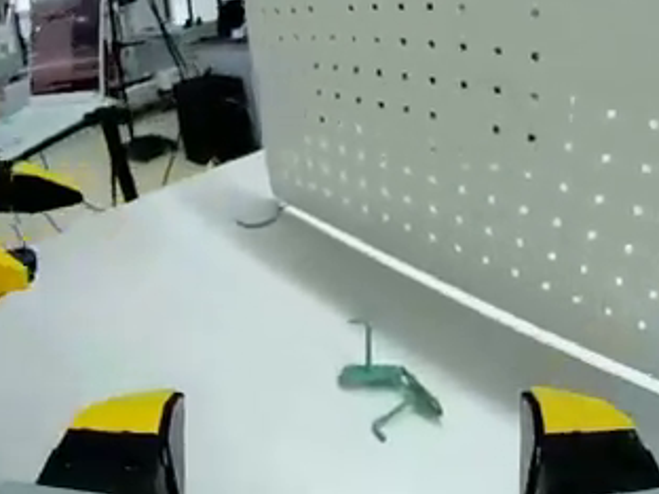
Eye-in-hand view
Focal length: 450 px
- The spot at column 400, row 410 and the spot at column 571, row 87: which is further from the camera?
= spot at column 400, row 410
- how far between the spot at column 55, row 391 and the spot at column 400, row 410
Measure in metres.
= 0.266
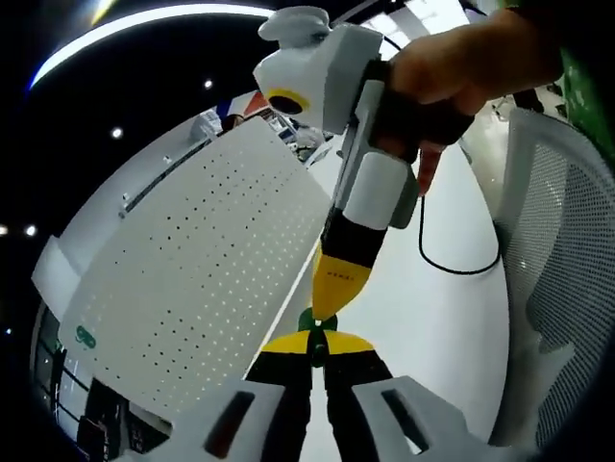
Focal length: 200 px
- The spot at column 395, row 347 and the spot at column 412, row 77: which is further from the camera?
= spot at column 395, row 347
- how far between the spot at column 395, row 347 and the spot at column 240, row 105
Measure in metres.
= 4.464
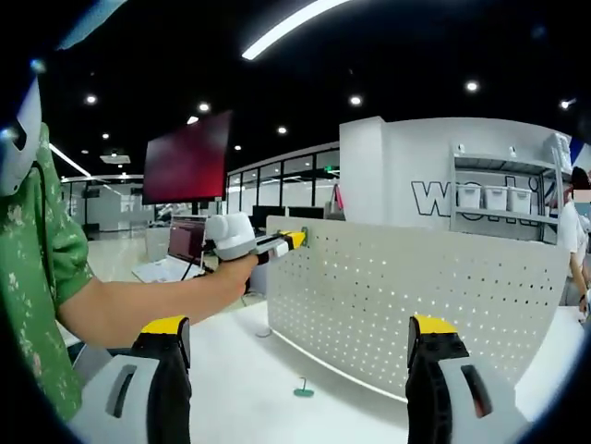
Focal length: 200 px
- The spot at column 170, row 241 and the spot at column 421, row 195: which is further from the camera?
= spot at column 421, row 195
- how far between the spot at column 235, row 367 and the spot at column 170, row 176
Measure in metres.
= 0.785
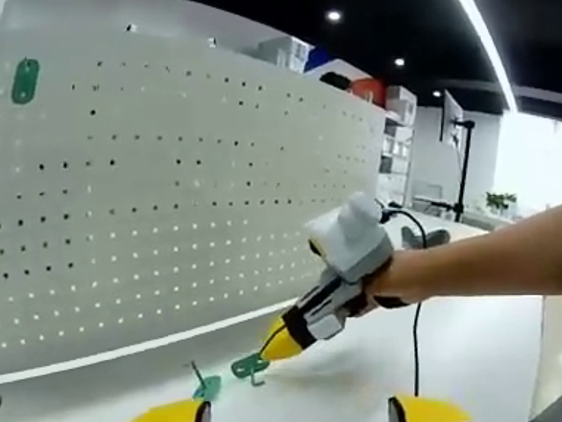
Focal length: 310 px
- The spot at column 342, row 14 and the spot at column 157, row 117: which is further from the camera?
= spot at column 342, row 14
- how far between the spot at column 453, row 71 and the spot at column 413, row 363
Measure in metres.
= 5.128
